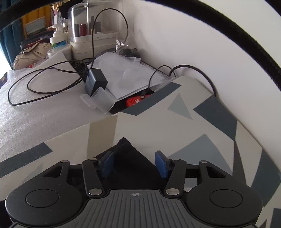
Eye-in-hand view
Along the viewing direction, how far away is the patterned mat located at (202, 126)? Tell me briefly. I'd estimate 21.1 cm.
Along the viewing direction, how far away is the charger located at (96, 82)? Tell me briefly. I'd estimate 27.8 cm.
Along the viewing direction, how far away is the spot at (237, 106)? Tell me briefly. I'd estimate 25.2 cm.
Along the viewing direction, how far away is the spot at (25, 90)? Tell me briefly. I'd estimate 26.8 cm.
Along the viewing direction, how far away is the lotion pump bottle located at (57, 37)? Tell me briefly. I'd estimate 48.2 cm.
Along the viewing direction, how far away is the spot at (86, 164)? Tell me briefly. I'd estimate 8.1 cm.
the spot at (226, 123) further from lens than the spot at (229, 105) No.
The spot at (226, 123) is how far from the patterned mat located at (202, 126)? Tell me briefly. Somewhere around 6.6 cm.
